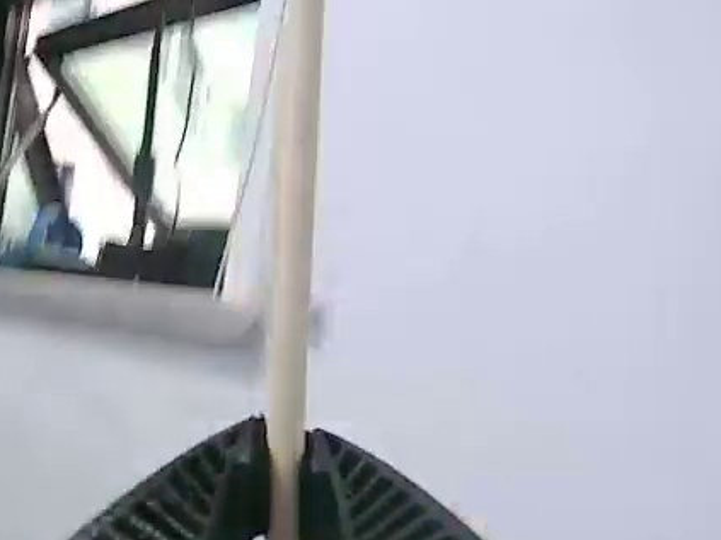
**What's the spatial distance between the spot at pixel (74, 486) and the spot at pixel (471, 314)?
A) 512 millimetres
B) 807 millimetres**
A)

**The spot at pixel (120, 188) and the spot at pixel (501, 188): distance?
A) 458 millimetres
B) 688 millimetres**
B)

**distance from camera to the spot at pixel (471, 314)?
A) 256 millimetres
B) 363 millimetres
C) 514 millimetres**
C)

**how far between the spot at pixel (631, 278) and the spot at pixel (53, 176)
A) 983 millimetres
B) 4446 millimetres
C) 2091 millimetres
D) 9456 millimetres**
A)

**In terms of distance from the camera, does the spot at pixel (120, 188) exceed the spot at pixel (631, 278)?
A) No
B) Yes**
B)

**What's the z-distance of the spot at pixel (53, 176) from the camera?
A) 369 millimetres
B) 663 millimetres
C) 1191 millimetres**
C)

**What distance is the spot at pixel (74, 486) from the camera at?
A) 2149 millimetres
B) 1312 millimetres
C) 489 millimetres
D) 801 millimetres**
D)

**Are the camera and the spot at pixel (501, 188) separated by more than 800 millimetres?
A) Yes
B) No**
B)

